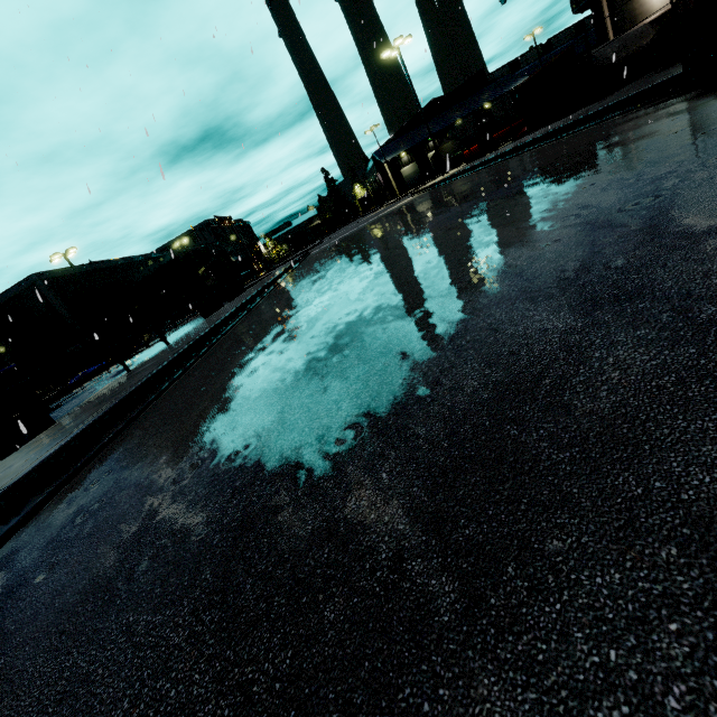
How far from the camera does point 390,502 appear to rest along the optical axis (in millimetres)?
1297

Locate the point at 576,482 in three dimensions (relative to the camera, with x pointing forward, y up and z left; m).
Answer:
(1.02, -0.35, -0.62)

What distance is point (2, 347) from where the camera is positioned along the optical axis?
36.2 ft

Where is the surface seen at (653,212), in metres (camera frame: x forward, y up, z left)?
(2.42, 0.99, -2.00)

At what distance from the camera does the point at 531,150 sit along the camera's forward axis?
1195 centimetres

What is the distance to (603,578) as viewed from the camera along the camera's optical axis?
2.59 feet

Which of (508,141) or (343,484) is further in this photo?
(508,141)

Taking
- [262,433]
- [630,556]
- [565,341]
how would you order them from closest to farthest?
[630,556] < [565,341] < [262,433]

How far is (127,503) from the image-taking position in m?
2.50

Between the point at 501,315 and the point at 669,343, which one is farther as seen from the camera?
the point at 501,315

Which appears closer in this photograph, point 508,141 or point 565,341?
point 565,341

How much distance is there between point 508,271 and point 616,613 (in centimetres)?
249

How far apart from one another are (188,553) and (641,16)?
29.6m

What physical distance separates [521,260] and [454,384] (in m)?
1.67

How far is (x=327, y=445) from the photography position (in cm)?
186

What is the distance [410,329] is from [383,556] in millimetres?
1858

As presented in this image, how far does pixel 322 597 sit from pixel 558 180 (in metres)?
5.88

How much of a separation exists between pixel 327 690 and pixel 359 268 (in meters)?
7.04

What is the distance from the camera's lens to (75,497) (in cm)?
320

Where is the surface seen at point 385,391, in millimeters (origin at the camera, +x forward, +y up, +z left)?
(2062, -190, -158)

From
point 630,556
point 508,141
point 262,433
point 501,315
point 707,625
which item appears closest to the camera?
point 707,625

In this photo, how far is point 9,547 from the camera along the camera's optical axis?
2912mm

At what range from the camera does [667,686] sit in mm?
614
